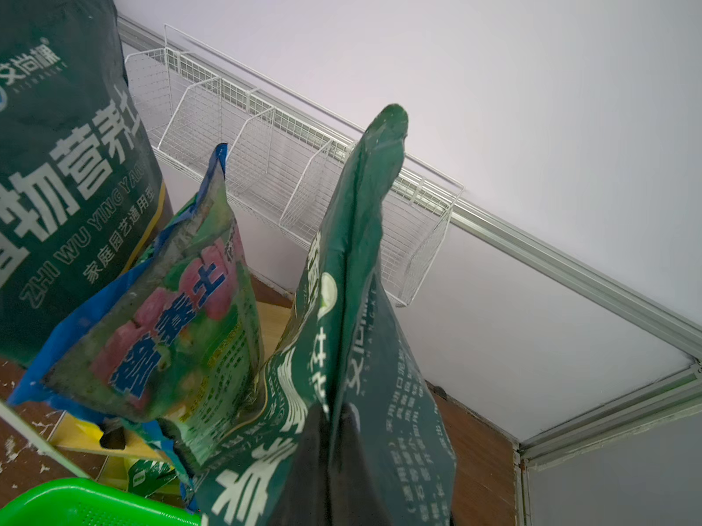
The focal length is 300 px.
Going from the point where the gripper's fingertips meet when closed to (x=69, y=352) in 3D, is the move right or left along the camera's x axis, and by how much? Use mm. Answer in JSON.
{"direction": "left", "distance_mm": 118}

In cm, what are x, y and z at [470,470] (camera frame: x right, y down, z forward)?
(23.8, 39.0, 62.8)

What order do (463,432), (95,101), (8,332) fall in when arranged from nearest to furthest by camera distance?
1. (8,332)
2. (95,101)
3. (463,432)

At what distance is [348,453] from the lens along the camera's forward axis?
0.069 meters

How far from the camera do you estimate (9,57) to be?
0.122 meters

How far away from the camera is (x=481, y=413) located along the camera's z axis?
710 mm

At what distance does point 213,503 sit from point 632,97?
49.4cm

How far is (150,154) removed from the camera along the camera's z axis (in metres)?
0.221

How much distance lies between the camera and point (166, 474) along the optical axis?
0.379m

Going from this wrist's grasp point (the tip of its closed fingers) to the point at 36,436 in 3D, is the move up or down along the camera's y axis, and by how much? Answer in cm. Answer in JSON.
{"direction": "down", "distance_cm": 8.8}

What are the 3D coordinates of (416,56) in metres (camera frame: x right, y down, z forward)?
(0.083, -0.252, 0.389)

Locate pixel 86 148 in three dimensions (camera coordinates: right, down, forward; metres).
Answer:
(-0.158, -0.064, 0.160)

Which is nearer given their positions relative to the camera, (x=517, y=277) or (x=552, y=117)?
(x=552, y=117)

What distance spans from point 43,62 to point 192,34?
0.442 m

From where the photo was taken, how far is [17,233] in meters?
0.129

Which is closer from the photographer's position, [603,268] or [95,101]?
[95,101]

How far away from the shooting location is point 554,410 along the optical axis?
63.6 cm

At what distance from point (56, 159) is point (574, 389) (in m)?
0.773

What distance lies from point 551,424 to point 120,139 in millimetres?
835

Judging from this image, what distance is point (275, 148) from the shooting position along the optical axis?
0.533 meters

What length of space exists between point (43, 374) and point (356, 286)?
141 millimetres

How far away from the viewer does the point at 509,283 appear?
52.2 centimetres

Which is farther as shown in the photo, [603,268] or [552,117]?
[603,268]

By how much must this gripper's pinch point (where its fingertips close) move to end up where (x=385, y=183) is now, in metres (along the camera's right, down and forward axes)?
(0.020, -0.075, 0.009)

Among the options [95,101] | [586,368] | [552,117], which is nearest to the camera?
[95,101]

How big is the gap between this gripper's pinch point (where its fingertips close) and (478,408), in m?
0.725

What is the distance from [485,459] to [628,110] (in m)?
0.623
